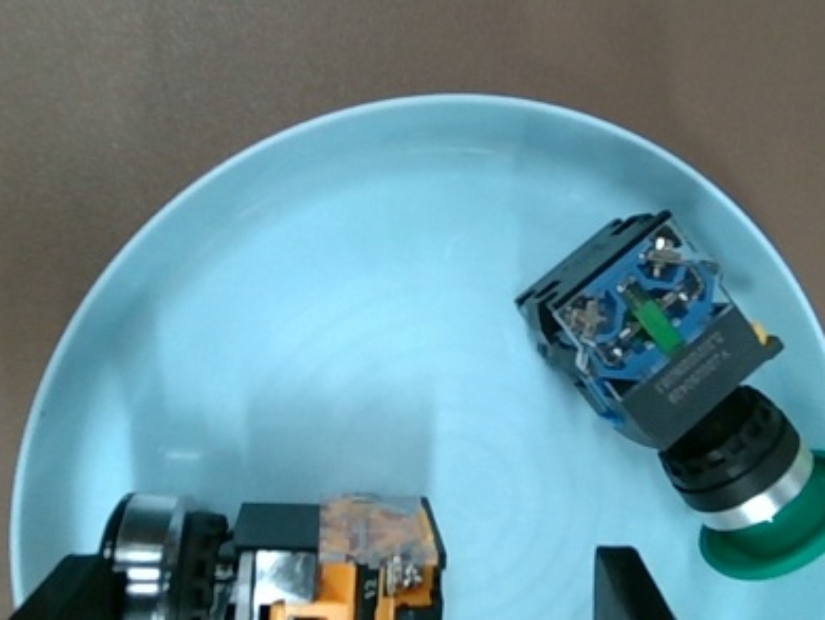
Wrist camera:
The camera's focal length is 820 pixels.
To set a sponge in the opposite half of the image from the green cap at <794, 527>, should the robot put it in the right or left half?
Left.
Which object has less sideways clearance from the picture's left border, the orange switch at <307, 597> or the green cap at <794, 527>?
The orange switch.
